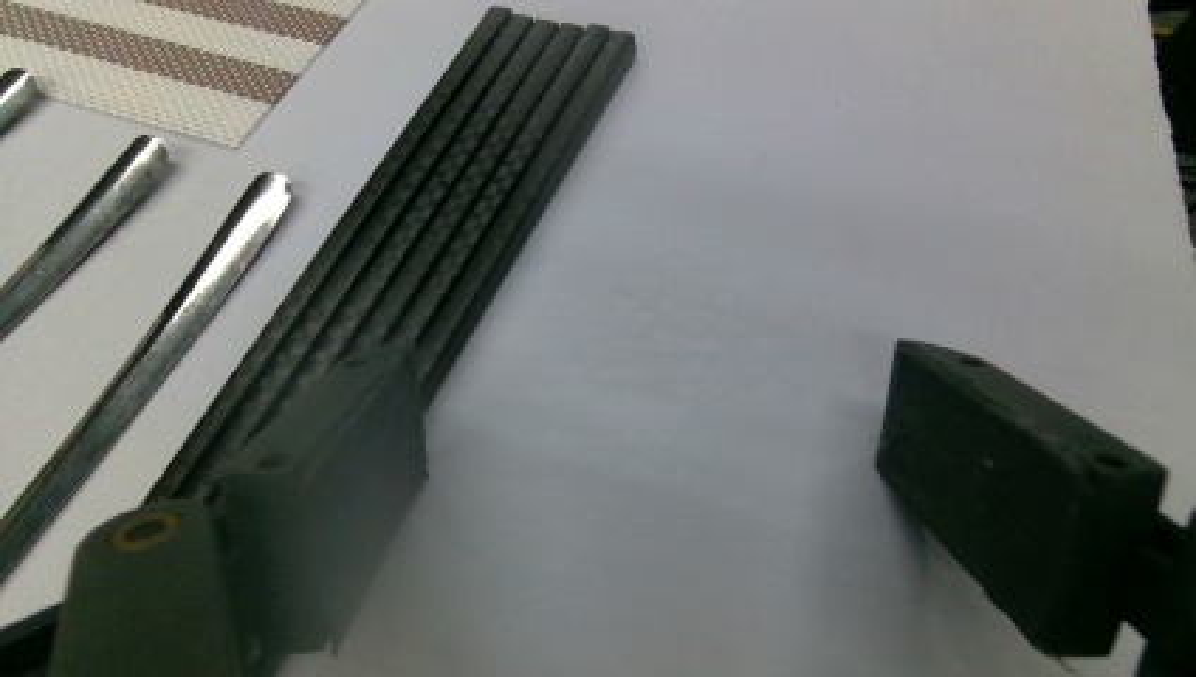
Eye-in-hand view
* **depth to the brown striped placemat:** 5.9 inches.
